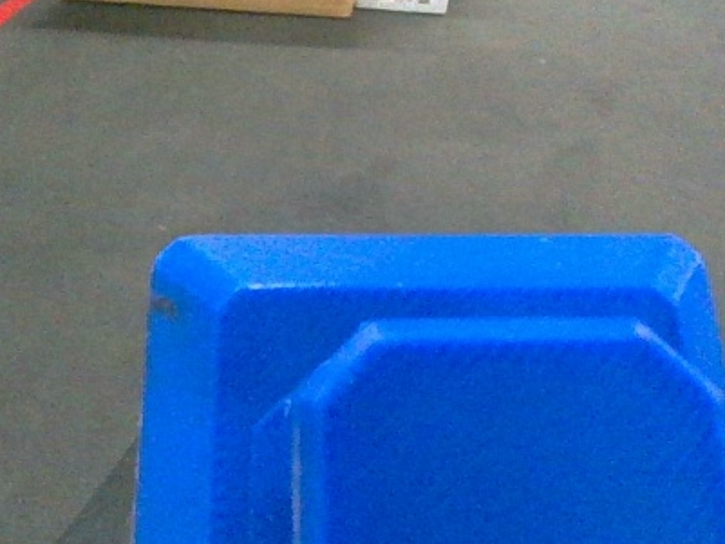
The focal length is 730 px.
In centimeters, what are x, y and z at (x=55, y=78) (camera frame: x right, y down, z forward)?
(-38.6, -24.3, 88.5)

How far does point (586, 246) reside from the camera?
0.071 metres

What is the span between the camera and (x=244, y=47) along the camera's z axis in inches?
38.89

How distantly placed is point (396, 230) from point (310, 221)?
90 millimetres

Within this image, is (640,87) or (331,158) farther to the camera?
(640,87)

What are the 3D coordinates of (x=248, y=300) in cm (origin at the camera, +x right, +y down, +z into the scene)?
(-0.9, 0.2, 6.0)

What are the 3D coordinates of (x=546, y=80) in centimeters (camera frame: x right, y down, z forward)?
(23.7, -24.9, 95.2)

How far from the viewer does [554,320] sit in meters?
0.063

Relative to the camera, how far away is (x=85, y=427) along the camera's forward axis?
1.540 ft

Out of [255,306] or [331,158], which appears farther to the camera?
[331,158]

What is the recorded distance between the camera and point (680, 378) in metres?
0.064

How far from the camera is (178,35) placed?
1.013m

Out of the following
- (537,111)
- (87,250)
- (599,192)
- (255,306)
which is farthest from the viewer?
(537,111)

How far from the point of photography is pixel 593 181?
0.756 metres

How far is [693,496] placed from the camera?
0.064 metres

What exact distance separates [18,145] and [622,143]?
66.0cm

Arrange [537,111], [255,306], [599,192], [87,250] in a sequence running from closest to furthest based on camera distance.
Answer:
[255,306] < [87,250] < [599,192] < [537,111]

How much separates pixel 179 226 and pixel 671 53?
30.28 inches

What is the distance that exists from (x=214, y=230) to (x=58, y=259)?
0.447ft

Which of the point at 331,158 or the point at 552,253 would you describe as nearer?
the point at 552,253

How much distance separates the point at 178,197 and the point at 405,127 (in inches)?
10.98

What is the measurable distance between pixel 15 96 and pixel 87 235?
32.6 centimetres

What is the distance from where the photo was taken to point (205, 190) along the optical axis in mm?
700
